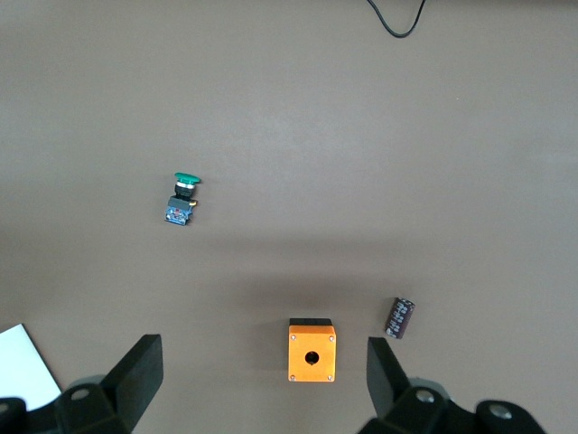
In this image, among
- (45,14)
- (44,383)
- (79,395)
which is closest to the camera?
(79,395)

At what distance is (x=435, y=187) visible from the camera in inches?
22.43

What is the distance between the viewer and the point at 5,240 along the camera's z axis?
579mm

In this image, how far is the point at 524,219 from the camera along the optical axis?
0.576 m

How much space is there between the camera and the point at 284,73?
549mm

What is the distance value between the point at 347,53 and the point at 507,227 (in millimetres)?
386

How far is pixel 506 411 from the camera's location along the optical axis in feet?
0.310

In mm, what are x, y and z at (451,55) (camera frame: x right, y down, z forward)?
(252, -257, 547)

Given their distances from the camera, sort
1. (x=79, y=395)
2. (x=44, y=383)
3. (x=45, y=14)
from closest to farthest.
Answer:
1. (x=79, y=395)
2. (x=45, y=14)
3. (x=44, y=383)

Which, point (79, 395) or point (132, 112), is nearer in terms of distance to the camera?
point (79, 395)

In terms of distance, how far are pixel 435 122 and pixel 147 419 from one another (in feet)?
2.321

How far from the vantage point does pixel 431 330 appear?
1.960 ft

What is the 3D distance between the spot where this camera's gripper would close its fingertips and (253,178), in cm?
42.5

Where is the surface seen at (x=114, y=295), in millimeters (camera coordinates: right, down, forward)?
(-301, 130, 589)

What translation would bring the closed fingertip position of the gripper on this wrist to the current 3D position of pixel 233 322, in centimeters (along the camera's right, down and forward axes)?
(-8.8, 11.7, 43.1)

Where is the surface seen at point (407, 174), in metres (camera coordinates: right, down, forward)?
(0.189, -0.071, 0.567)

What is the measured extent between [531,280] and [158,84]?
696mm

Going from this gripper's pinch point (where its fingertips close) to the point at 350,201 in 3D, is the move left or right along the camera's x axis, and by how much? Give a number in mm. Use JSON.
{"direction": "right", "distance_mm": 108}

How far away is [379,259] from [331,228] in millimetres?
97

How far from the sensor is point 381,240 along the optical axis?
1.900 feet

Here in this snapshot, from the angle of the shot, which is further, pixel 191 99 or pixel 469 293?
pixel 469 293

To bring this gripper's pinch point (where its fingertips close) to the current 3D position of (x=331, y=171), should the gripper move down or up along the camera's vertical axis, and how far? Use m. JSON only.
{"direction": "up", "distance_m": 0.136}

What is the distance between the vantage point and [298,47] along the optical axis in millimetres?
545

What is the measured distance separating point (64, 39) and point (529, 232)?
814 mm

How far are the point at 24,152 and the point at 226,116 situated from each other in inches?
13.16

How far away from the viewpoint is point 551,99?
1.819ft

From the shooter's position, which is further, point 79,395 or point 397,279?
point 397,279
